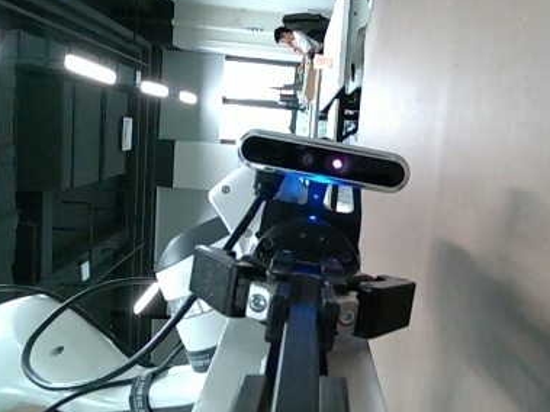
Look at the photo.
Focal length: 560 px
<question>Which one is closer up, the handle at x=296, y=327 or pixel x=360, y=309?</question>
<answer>The handle at x=296, y=327</answer>
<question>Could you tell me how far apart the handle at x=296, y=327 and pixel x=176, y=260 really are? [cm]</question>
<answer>Around 31 centimetres</answer>
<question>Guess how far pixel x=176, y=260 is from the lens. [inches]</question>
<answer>Around 20 inches</answer>
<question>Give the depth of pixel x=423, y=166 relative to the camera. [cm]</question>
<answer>Around 67 centimetres</answer>
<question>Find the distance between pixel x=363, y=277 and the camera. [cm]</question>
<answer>Around 29 centimetres</answer>
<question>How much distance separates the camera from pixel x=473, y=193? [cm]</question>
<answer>Around 48 centimetres</answer>
